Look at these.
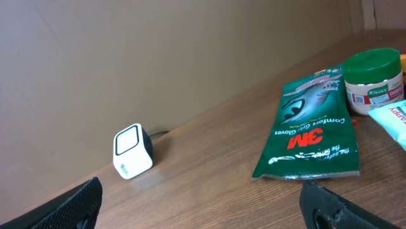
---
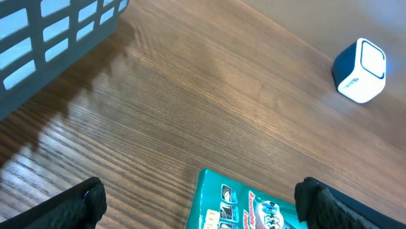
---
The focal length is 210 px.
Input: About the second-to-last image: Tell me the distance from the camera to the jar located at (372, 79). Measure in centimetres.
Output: Approximately 28.7 cm.
